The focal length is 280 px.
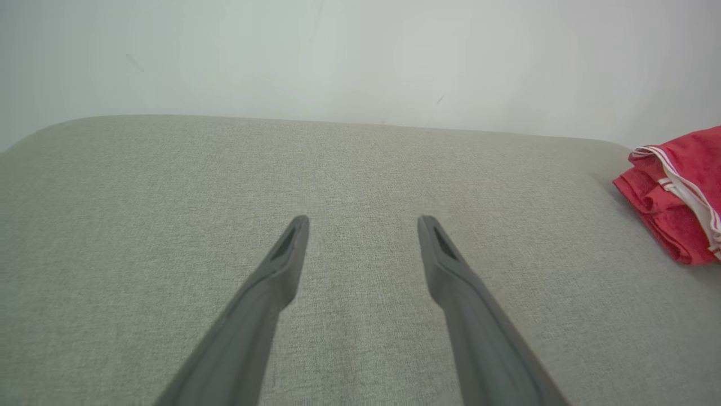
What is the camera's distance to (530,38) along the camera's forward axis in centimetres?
52.5

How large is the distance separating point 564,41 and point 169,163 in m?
0.726

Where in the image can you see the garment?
[679, 198]

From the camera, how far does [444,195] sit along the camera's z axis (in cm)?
29.1

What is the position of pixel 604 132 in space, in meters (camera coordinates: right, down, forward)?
(0.671, -0.167, 0.716)

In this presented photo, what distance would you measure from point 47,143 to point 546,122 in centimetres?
90.4

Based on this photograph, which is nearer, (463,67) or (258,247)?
(258,247)

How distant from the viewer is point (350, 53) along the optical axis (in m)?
0.492

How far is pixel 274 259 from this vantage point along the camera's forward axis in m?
0.087

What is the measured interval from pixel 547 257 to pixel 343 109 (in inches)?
17.16

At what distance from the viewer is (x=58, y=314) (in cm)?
16.3

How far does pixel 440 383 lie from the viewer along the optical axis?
16.9cm

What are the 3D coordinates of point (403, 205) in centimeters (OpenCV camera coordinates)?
(4.6, 1.1, 27.0)

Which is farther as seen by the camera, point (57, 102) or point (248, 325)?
point (57, 102)

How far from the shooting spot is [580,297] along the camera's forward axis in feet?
0.744

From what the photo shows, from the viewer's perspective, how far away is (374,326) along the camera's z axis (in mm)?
185

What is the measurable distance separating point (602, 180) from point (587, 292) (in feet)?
0.795

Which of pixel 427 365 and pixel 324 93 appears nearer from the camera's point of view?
pixel 427 365
